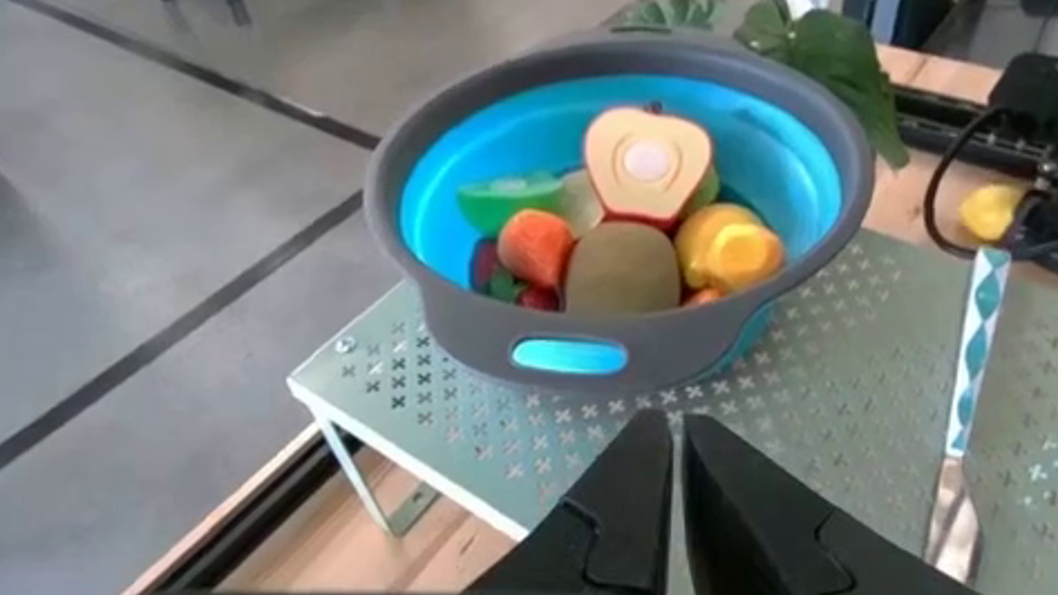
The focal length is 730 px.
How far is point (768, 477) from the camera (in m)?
0.082
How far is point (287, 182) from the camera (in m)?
2.231
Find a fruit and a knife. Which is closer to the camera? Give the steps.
Fruit: at (537, 242), depth ≈ 29.5 cm
Knife: at (953, 533), depth ≈ 25.1 cm
Depths: 25.1 < 29.5
Closer to the camera: knife
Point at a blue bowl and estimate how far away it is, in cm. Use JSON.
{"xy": [502, 124], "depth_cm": 34.7}
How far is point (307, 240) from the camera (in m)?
2.017
